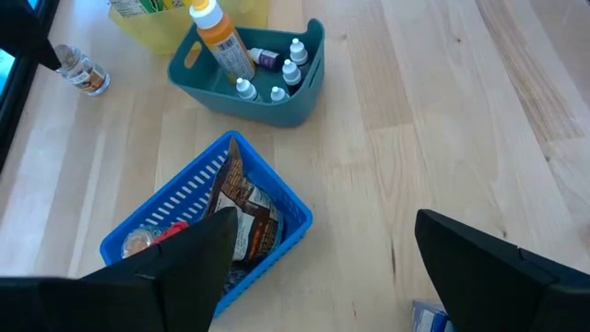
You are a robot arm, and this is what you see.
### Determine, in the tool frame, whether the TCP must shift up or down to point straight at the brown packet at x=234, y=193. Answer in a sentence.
For pointing at the brown packet at x=234, y=193, the required vertical shift in the tool frame is down.

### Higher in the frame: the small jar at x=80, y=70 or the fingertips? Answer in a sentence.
In the frame, the small jar at x=80, y=70 appears higher than the fingertips.

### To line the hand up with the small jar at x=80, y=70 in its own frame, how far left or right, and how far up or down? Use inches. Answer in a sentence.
The sideways and vertical offset from the gripper's axis to the small jar at x=80, y=70 is 11.3 inches to the left and 1.8 inches up.

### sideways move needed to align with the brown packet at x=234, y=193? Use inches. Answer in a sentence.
The TCP must translate sideways to align with the brown packet at x=234, y=193, by 2.2 inches to the left.

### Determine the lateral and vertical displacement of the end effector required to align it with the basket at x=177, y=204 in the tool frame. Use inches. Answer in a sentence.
The in-plane displacement from the gripper axis to the basket at x=177, y=204 amounts to 4.8 inches to the left and 2.7 inches down.

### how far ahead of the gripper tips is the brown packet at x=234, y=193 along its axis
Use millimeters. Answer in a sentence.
Counting only the direction the gripper points, the brown packet at x=234, y=193 is ahead of the jaw tips by 95 millimeters.

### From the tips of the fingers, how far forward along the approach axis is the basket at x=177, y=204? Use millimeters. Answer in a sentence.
The approach-axis offset between the TCP and the basket at x=177, y=204 is 149 millimeters.

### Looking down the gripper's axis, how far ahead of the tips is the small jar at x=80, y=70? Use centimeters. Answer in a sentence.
The approach-axis offset between the TCP and the small jar at x=80, y=70 is 29.8 centimeters.

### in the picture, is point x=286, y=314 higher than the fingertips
No.

